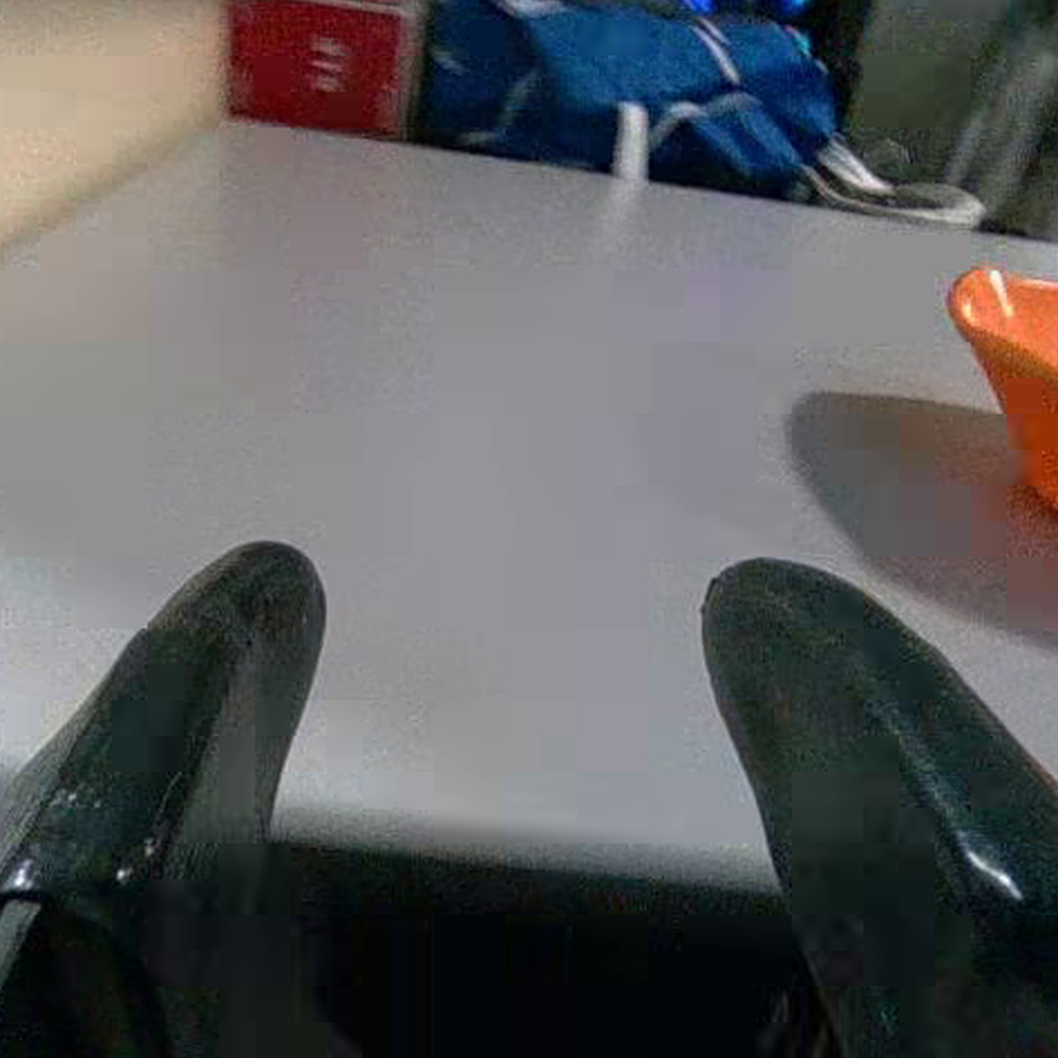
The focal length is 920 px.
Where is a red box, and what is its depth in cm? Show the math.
Pixel: (316, 61)
Opposite edges: (232, 54), (406, 70)
Apparent size = sqrt((406 - 232)^2 + (70 - 54)^2) = 175 px
Physical size: about 14.8 cm
Depth = focal length * physical size / apparent size = 920 * 14.8 / 175 = 77.8 cm
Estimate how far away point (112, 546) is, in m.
0.24
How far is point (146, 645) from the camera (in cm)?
7.5
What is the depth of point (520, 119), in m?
0.78
